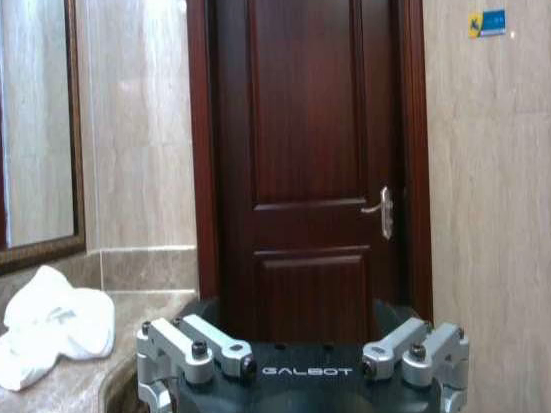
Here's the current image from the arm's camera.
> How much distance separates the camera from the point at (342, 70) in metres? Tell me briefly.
About 1.24 m from the camera.
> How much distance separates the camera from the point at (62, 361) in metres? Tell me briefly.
About 0.73 m from the camera.
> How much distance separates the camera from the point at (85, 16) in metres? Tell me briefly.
About 1.22 m from the camera.
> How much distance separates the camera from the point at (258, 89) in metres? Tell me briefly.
About 1.27 m from the camera.
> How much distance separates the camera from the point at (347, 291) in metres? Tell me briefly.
About 1.26 m from the camera.
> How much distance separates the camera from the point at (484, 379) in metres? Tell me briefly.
About 1.13 m from the camera.
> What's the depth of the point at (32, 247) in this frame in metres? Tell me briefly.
I'd say 0.91 m.
